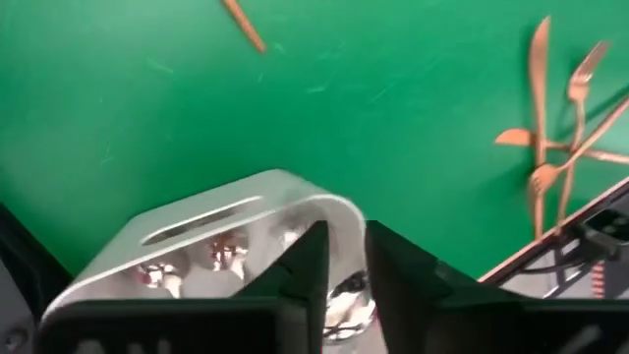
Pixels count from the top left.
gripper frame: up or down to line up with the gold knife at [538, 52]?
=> up
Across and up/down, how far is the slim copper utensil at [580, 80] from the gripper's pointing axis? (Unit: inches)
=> 9.3 in right, 1.7 in up
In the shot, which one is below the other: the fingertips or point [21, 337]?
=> point [21, 337]
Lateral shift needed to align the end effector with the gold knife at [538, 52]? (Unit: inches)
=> 7.0 in right
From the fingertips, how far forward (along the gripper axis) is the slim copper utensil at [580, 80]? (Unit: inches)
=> 8.5 in
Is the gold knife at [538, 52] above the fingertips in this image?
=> yes
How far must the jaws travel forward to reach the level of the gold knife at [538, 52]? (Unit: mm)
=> 197 mm
